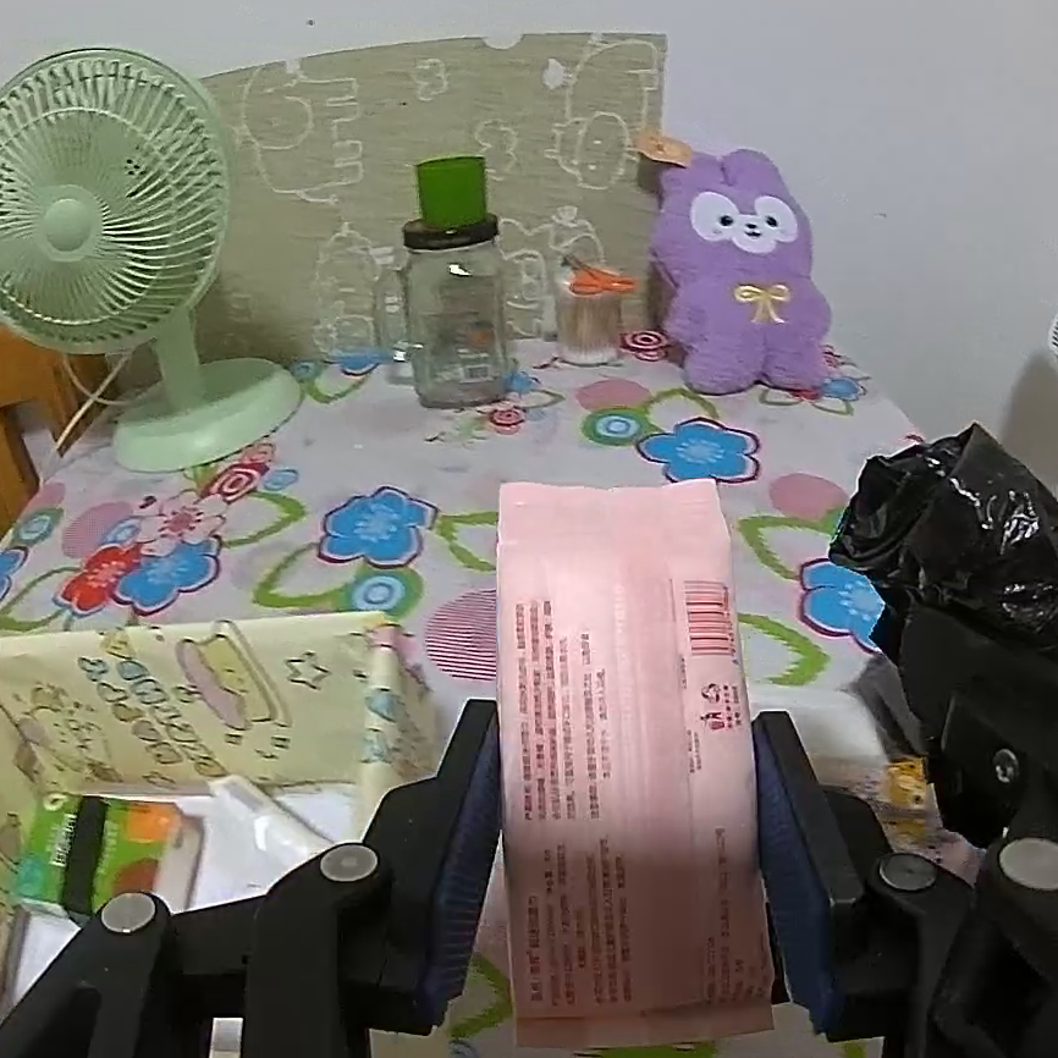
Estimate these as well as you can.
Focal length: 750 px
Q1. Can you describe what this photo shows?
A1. A black gripper holds a pink pack with printed text and a barcode above a surface covered in a floral cloth. Behind it are a pale green fan, a glass jar with a handle, a small container of thin sticks and a purple plush toy. A pale yellow patterned box with a few items inside sits at the lower left, and there is black plastic on the right.

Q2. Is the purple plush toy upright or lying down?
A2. The purple plush toy is upright.

Q3. Hey, which is nearer the camera, the table at <615, 459> or the green-orange pack at <95, 844>?
A3. the green-orange pack

